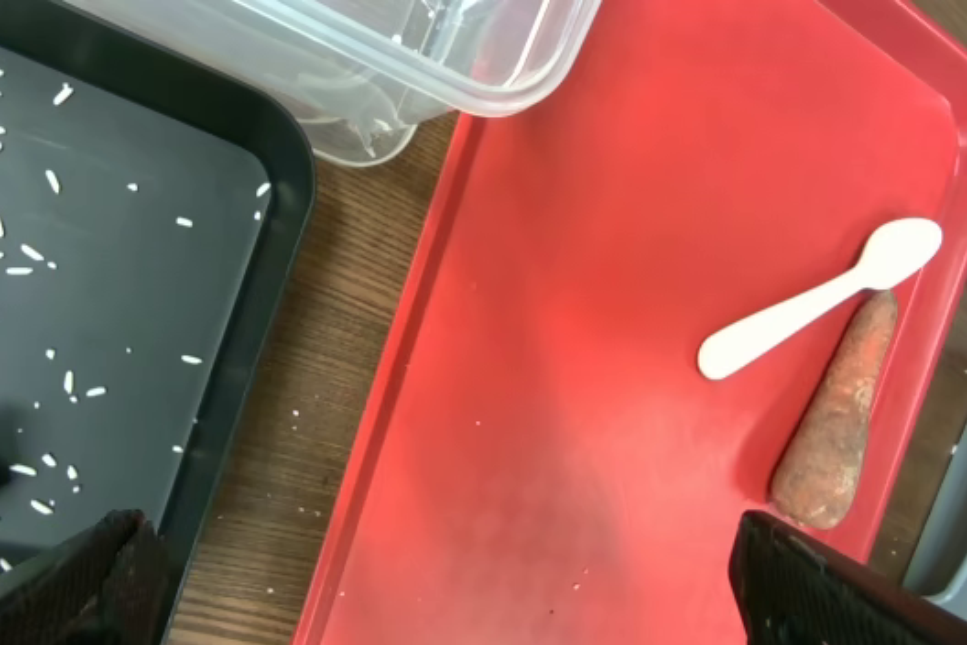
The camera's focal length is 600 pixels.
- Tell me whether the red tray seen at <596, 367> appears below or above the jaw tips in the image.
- above
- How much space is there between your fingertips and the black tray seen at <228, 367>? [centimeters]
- 13.0 cm
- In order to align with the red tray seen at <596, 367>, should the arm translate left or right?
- right
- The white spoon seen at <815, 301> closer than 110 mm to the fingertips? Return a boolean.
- false
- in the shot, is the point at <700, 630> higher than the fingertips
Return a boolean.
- false
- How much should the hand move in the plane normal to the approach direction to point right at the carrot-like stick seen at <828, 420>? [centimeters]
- 19.0 cm to the right, 9.7 cm down
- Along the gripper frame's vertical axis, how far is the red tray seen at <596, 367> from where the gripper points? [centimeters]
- 5.7 cm down
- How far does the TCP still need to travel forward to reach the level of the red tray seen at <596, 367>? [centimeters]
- 15.7 cm
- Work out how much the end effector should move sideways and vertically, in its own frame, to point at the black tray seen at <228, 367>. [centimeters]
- 7.4 cm to the left, 2.7 cm down
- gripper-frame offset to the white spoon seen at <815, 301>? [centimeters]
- 18.1 cm to the right, 4.2 cm down, 19.7 cm forward
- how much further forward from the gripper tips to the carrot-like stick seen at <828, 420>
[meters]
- 0.175 m
